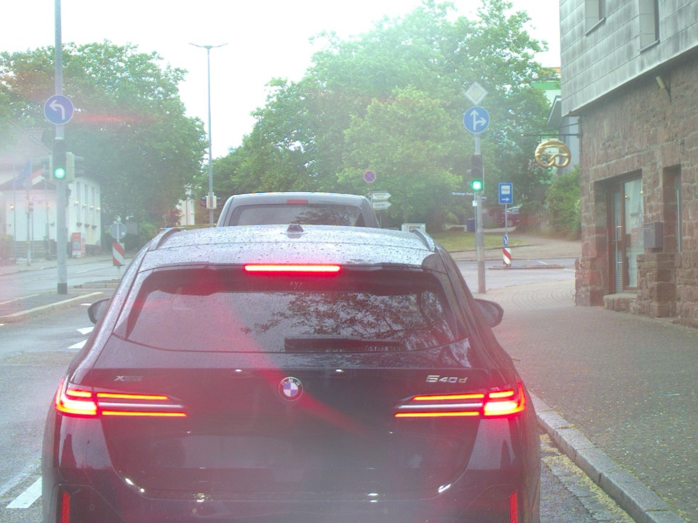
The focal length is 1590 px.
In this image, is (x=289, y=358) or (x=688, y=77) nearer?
(x=289, y=358)

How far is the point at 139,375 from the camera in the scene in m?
5.30

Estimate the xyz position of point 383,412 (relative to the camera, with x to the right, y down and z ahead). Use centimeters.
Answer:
(12, 50, 532)

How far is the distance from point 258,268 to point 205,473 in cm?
70

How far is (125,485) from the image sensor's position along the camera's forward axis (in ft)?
17.4

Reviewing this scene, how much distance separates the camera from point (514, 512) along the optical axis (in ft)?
17.5

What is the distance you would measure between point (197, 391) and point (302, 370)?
362 millimetres

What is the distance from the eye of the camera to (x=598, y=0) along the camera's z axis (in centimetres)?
2519

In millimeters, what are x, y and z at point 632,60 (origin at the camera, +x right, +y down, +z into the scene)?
(4099, -2891, 22881)

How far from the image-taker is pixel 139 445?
17.6 feet

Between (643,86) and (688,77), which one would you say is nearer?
(688,77)

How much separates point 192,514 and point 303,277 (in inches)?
34.1

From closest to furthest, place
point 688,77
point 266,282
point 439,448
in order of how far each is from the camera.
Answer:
point 439,448 → point 266,282 → point 688,77

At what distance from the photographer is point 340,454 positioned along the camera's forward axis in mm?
5281

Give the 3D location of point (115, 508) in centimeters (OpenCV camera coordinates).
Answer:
(-78, 82, 533)

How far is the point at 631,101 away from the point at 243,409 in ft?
64.3

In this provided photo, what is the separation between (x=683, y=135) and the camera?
832 inches

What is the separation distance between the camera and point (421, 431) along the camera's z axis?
5.36 metres

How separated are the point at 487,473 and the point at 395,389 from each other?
41 centimetres

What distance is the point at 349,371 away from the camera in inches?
209

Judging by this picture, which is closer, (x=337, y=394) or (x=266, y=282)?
(x=337, y=394)

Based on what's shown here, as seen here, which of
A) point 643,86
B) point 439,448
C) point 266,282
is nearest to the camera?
point 439,448

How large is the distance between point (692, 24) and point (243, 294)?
15280 millimetres
